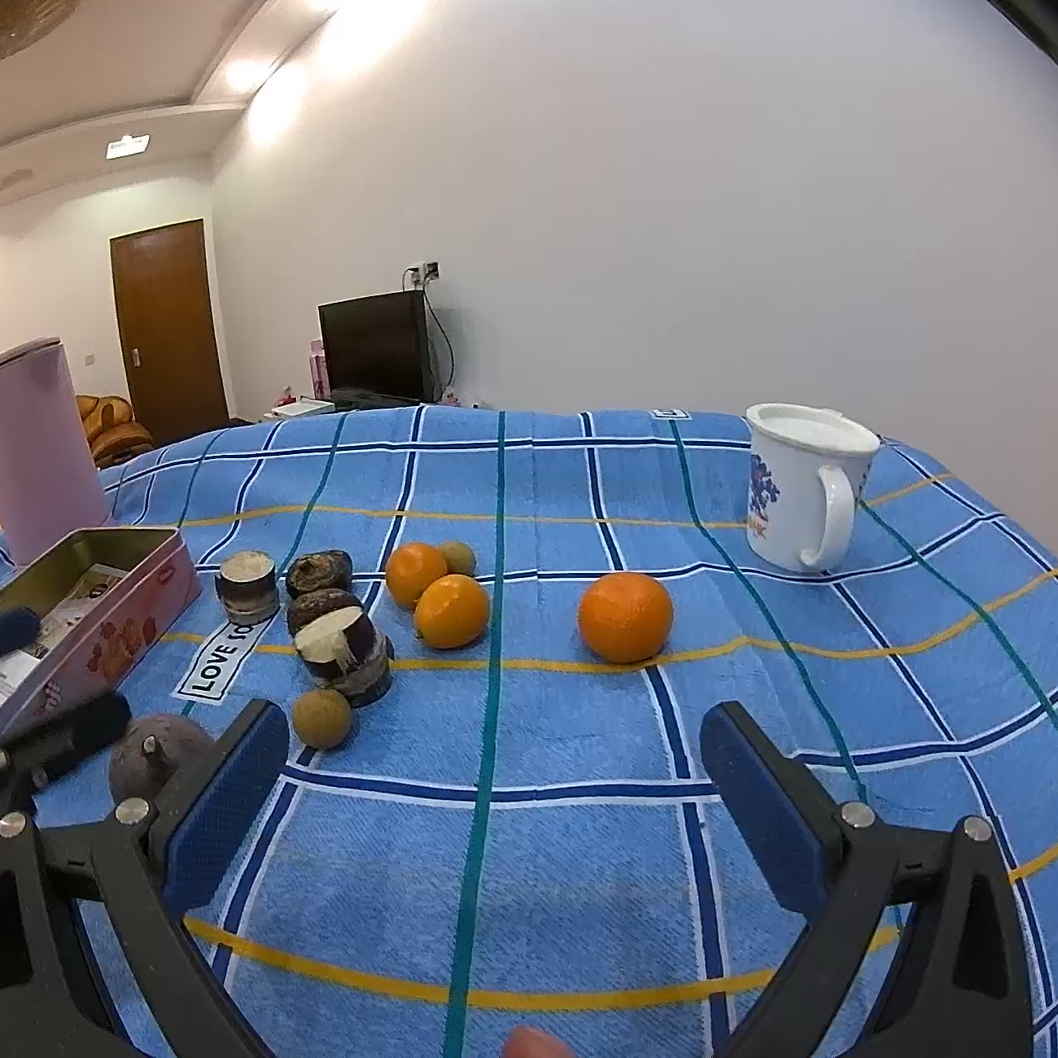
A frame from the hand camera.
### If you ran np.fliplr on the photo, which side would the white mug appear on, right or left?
Left.

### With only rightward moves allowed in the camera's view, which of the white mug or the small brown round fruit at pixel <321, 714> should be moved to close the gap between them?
The small brown round fruit.

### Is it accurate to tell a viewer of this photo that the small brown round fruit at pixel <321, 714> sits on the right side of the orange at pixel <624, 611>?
No.

